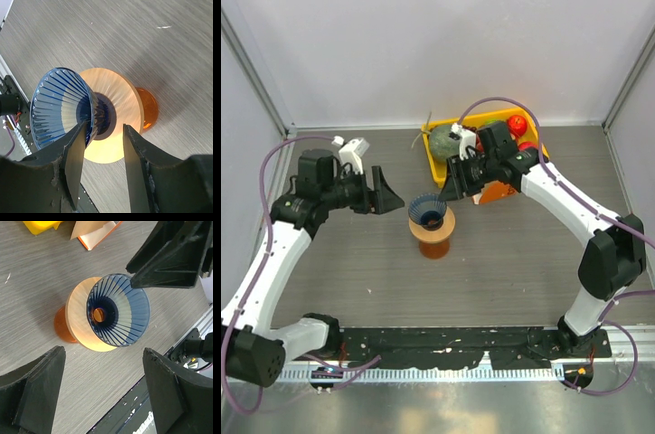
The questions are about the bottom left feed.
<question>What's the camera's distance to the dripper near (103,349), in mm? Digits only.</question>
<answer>276</answer>
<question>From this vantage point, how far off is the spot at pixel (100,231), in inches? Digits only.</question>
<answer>18.2</answer>
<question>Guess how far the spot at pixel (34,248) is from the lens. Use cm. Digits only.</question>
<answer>36.7</answer>
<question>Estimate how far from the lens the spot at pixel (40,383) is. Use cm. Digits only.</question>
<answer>9.2</answer>
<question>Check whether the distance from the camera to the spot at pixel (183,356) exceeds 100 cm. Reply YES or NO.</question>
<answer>NO</answer>
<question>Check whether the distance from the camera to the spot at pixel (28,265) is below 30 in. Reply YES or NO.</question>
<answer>YES</answer>
